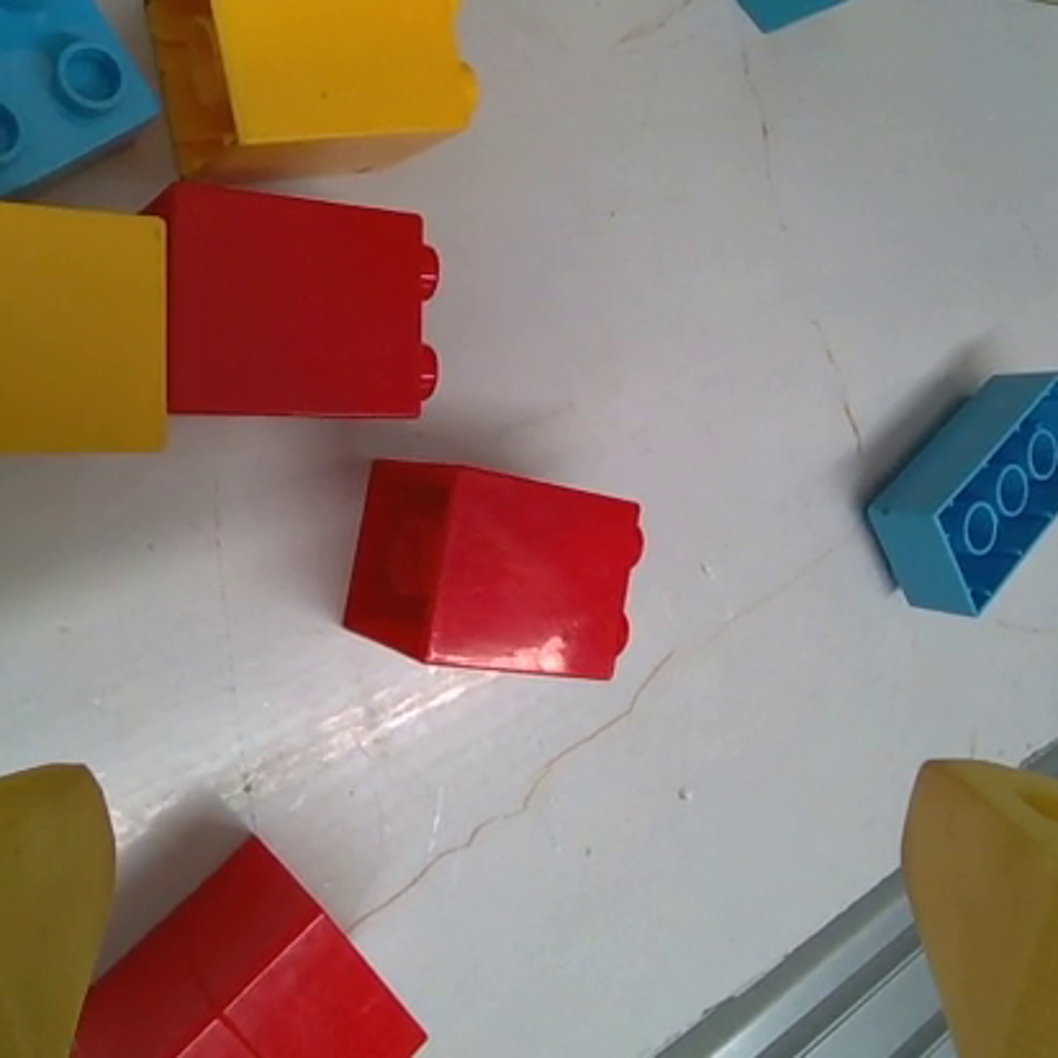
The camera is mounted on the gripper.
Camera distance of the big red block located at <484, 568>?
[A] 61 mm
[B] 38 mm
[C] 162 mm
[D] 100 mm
[C] 162 mm

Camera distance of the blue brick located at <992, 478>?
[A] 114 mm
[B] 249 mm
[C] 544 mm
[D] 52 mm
[B] 249 mm

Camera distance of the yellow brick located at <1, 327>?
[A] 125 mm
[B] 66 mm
[A] 125 mm

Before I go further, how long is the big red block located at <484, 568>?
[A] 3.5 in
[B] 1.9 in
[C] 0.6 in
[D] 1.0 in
[B] 1.9 in

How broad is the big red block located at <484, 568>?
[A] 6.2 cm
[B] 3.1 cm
[B] 3.1 cm

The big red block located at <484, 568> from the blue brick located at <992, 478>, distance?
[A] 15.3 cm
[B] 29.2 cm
[A] 15.3 cm

